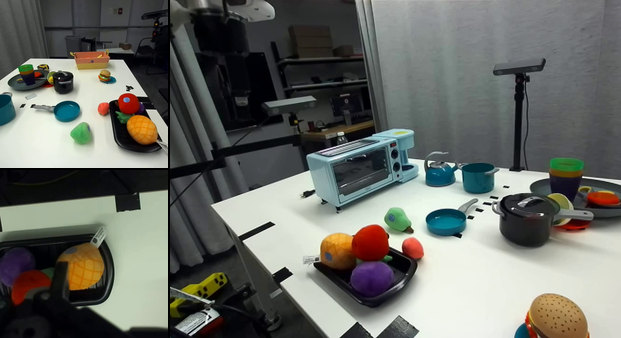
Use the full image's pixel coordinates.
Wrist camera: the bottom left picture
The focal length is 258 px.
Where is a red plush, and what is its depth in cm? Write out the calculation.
Pixel: (29, 280)
Edge pixels: (11, 293), (46, 273)
Size in pixels = sqrt((46 - 11)**2 + (293 - 273)**2) = 40 px
True size ~ 7.1 cm
Distance = focal length * true size / size in pixels = 258 * 7.1 / 40 = 45.8 cm
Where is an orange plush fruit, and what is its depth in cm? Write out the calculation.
Pixel: (86, 268)
Edge pixels: (73, 246), (92, 285)
Size in pixels = sqrt((92 - 73)**2 + (285 - 246)**2) = 43 px
True size ~ 8.1 cm
Distance = focal length * true size / size in pixels = 258 * 8.1 / 43 = 48.6 cm
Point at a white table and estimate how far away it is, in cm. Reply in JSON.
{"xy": [160, 237], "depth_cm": 54.3}
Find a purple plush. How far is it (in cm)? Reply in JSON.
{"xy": [15, 265], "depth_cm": 48.9}
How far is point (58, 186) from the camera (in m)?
1.303
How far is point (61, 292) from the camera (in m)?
0.124
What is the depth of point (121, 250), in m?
0.549
